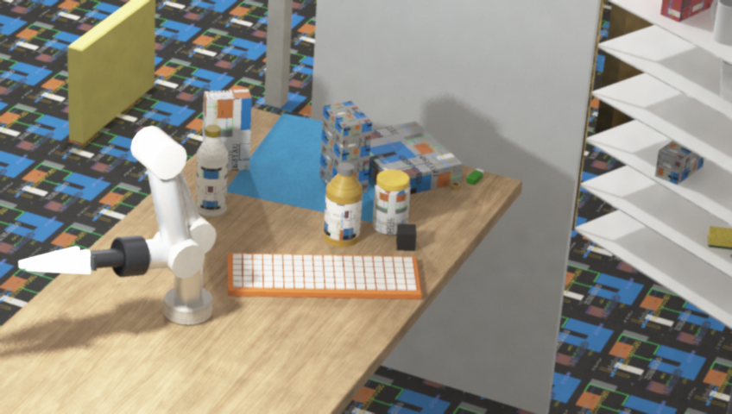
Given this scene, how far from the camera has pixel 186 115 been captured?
6241mm

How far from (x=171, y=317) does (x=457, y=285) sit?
1276 mm

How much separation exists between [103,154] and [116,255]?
2.364 meters

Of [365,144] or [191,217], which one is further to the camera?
[365,144]

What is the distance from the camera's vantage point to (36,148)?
602.1 centimetres

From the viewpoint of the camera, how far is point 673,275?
563.1 cm

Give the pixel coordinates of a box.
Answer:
(413,157)

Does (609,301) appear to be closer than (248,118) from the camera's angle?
No

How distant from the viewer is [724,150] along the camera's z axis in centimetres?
536.7

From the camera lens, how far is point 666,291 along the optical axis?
557.4 centimetres

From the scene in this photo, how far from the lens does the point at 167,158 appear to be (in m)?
3.650

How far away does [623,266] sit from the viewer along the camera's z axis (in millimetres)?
5664

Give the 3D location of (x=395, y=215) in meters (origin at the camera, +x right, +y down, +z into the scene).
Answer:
(0.057, 0.016, 4.136)

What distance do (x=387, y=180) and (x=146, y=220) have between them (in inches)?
18.73

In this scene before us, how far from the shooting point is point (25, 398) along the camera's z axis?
364.4cm

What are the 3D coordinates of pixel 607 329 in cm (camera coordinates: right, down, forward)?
(60.9, 30.8, 540.5)

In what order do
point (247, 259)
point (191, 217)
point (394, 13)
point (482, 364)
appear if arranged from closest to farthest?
point (191, 217)
point (247, 259)
point (394, 13)
point (482, 364)

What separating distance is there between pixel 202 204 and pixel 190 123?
2.040 m
